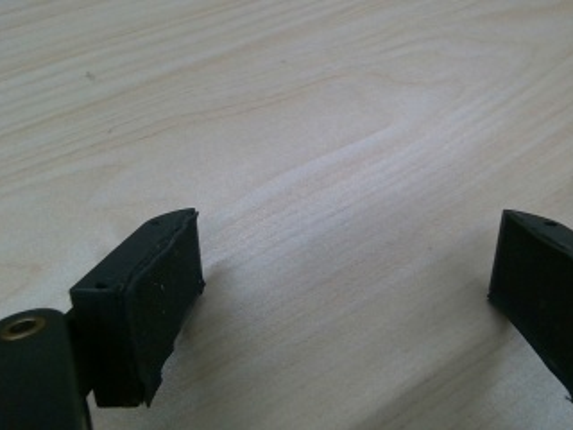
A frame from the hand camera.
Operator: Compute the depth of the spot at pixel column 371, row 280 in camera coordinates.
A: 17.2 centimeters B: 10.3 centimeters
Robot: B
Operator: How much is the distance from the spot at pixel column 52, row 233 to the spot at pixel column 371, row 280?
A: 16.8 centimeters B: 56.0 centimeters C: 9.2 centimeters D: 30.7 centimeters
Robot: C
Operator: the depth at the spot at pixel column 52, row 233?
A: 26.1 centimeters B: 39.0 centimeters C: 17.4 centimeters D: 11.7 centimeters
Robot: D
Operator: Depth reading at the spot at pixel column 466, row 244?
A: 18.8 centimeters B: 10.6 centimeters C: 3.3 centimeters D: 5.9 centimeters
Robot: B
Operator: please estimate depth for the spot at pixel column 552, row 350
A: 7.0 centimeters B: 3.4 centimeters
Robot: A
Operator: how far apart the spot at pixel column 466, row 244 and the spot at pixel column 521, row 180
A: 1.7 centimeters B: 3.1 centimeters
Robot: B
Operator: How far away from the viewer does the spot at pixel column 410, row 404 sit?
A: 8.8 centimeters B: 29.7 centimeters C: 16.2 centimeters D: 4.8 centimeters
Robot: A
